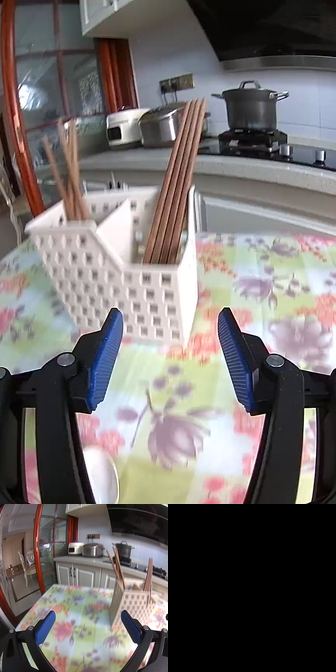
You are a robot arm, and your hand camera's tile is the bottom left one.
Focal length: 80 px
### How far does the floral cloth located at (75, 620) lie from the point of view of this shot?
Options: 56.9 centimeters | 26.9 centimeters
26.9 centimeters

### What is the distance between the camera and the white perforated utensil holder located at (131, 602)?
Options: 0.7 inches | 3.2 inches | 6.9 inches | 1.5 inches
6.9 inches

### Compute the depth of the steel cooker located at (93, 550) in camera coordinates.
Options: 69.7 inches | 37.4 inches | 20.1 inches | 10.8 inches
37.4 inches

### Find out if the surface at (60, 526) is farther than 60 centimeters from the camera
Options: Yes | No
Yes

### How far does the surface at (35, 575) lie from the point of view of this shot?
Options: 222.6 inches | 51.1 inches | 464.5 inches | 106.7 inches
106.7 inches

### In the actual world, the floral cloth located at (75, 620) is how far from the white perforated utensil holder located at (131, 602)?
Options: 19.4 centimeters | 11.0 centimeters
19.4 centimeters

